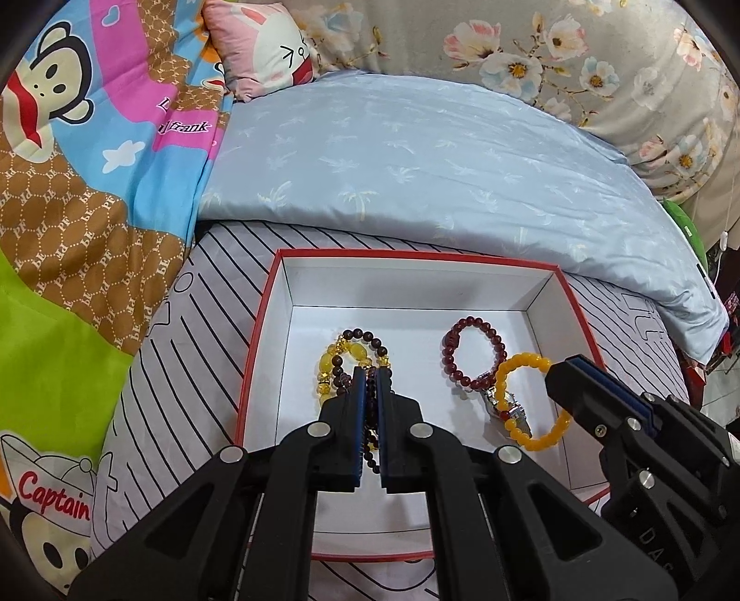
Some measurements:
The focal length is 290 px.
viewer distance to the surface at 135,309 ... 236 mm.
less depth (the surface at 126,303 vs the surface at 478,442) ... The surface at 478,442.
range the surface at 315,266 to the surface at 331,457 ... 150 mm.
